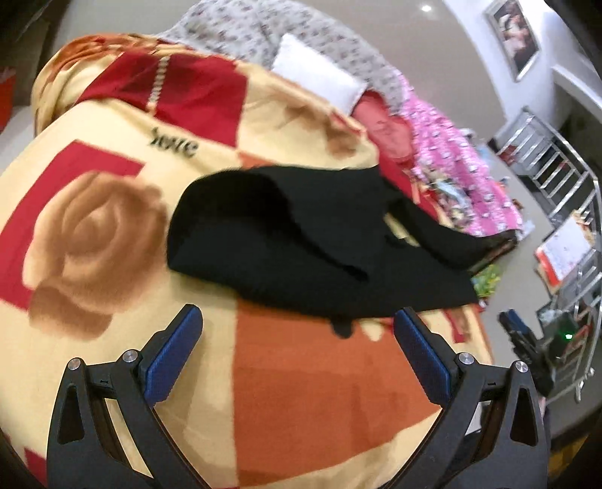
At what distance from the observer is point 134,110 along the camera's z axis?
17.2 centimetres

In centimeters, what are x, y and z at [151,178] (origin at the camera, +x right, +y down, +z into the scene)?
(-11.8, -5.4, 15.5)

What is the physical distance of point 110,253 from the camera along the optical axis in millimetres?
106

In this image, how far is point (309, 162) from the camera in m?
0.298

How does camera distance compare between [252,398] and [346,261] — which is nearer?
[252,398]

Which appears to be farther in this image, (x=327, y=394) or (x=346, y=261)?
(x=346, y=261)

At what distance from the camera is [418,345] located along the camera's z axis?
8.1 cm

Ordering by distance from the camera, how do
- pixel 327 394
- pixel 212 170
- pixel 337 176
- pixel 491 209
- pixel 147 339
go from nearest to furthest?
pixel 147 339
pixel 327 394
pixel 212 170
pixel 337 176
pixel 491 209

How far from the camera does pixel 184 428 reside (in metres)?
0.077

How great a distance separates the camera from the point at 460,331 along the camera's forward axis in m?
0.308

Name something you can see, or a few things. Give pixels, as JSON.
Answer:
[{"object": "blanket", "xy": [94, 233]}]

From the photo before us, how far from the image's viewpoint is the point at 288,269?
15.6 centimetres

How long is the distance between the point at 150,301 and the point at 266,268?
0.075 meters

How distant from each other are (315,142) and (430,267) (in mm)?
276

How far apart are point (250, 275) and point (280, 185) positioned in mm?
65

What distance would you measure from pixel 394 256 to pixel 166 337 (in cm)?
27.4

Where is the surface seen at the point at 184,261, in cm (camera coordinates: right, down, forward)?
(-6.2, 0.8, 11.5)

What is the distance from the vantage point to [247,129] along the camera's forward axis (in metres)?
0.271
